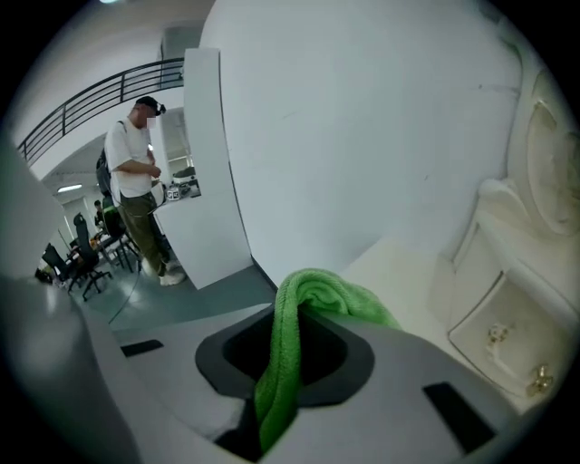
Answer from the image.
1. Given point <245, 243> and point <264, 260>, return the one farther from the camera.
I'd go with point <245, 243>.
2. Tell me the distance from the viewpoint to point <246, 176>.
Somewhere near 0.681 m.
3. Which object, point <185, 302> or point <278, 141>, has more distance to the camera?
Point <185, 302> is the farther one.
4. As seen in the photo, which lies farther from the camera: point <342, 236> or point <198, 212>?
Point <198, 212> is more distant.
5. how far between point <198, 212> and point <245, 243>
Straight line: 0.459 m.
